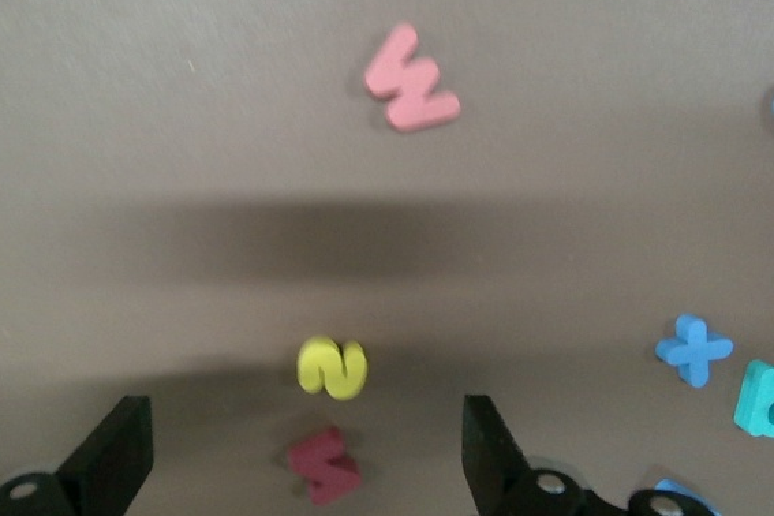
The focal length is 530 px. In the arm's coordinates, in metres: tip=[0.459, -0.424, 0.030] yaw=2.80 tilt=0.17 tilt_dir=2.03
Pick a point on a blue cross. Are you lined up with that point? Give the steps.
Blue cross: at (690, 351)
Spot straight below the gripper: (302, 358)
Offset right in the image ≈ 0.157 m
Offset up in the image ≈ -0.010 m
Image right, in the arm's axes = (cos(yaw), sin(yaw)) = (cos(2.80), sin(2.80)) = (-0.942, 0.335)
Image up, in the arm's axes = (-sin(yaw), cos(yaw)) = (-0.335, -0.942)
Move = offset right · image right + offset up · image up = 0.157 · (-0.942, 0.335) + (-0.010) · (-0.335, -0.942) = (-0.145, 0.062) m
Goal = tip + move = (0.459, -0.424) + (-0.145, 0.062) = (0.314, -0.362) m
Length of the move = √((-0.145)² + 0.062²) = 0.158 m
Lined up (within 0.02 m)? 0.158 ≥ 0.02, so no
